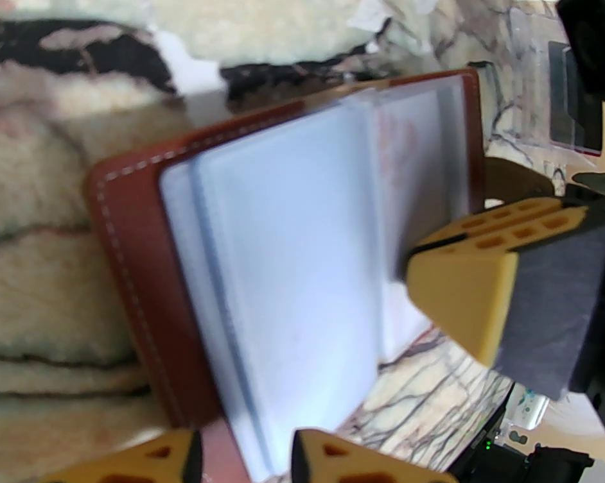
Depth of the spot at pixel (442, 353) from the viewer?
23.1 cm
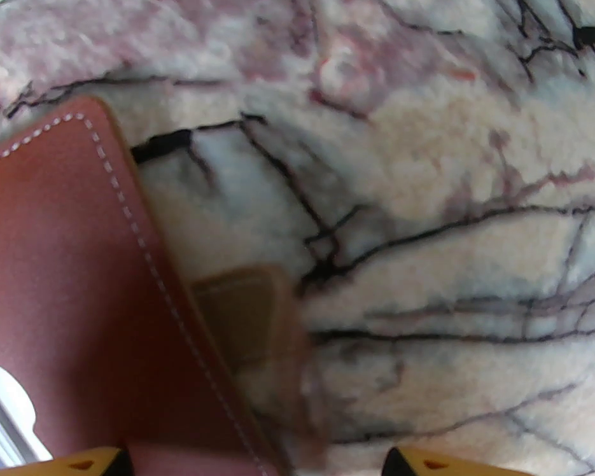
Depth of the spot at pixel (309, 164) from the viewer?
8.0 cm
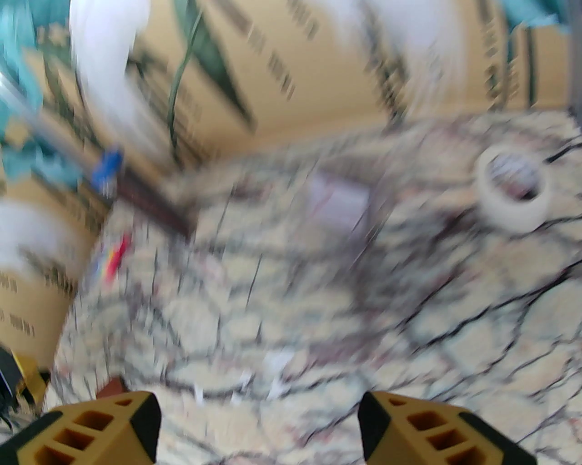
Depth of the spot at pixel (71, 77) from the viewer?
50.3 cm
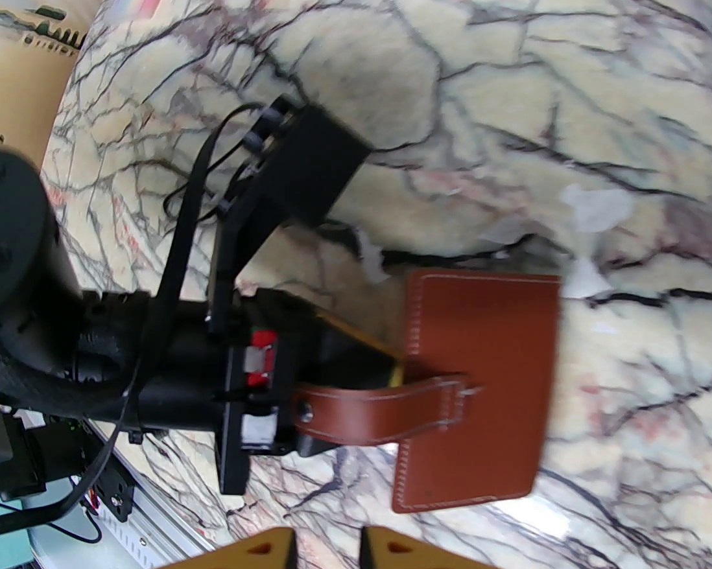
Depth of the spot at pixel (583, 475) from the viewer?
18.1 cm
